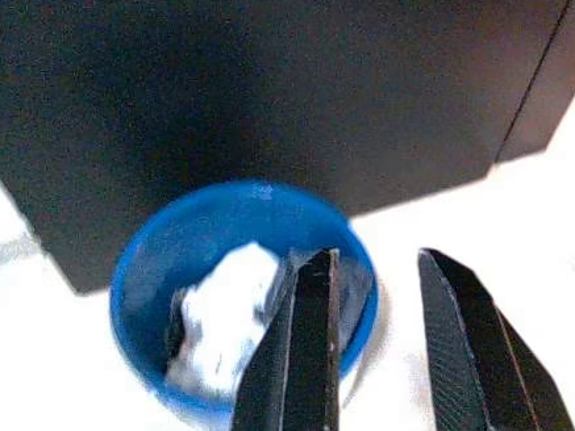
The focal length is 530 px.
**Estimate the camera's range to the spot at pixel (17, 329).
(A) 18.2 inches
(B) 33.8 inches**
B

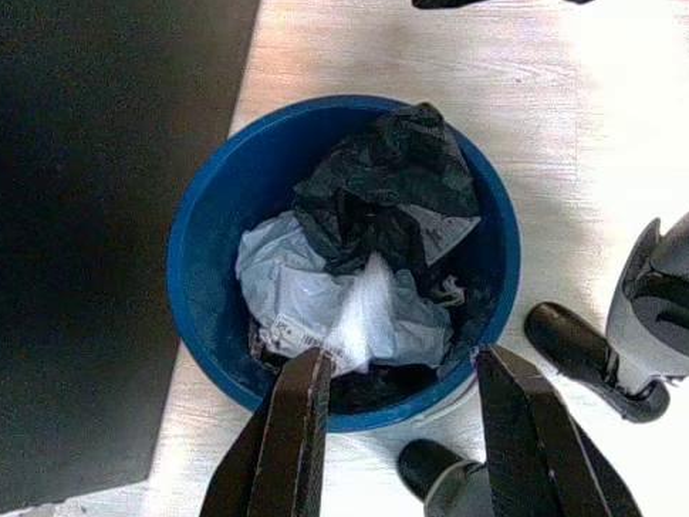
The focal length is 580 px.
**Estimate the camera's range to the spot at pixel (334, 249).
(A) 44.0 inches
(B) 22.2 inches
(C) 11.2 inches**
B

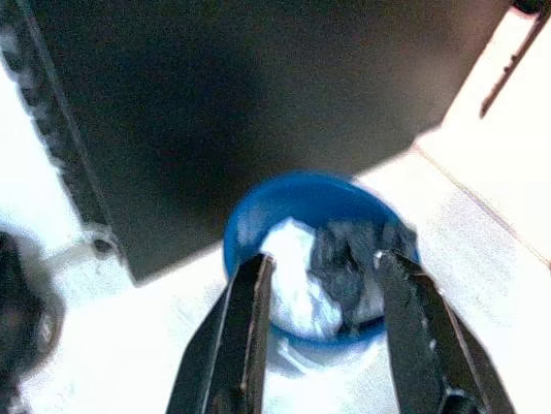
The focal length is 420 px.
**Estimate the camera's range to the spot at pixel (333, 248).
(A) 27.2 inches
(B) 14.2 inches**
A

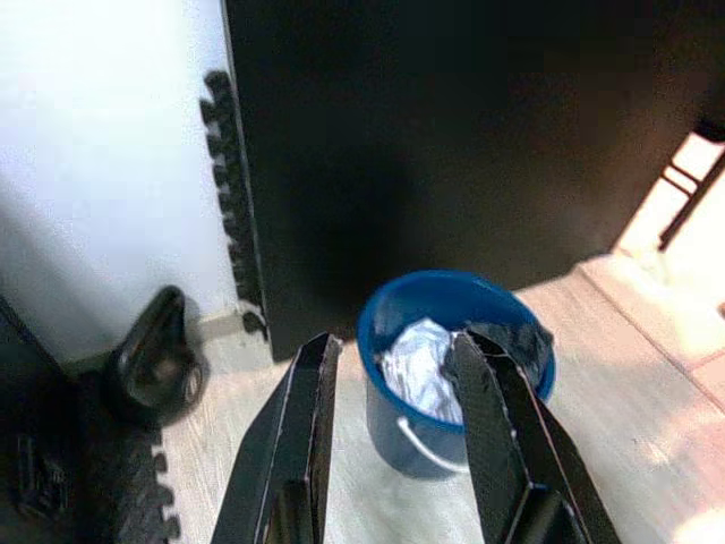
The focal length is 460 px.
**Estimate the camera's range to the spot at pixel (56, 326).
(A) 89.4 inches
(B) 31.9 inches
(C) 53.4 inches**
B

